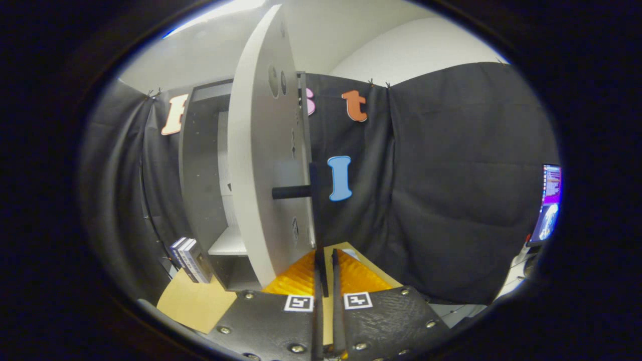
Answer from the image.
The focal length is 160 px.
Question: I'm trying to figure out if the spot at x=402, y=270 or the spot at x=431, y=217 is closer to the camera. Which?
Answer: The spot at x=431, y=217 is nearer the lens.

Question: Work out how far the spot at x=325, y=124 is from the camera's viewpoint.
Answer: Roughly 920mm from the viewpoint.

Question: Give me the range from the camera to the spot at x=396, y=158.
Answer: The depth is 1123mm.

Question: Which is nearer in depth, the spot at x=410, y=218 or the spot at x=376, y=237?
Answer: The spot at x=410, y=218 is the nearer one.

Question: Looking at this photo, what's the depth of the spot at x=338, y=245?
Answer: The spot at x=338, y=245 sits about 1054mm away.

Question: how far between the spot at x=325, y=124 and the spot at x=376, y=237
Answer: About 1051mm.

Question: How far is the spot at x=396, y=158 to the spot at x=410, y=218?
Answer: Roughly 511mm.

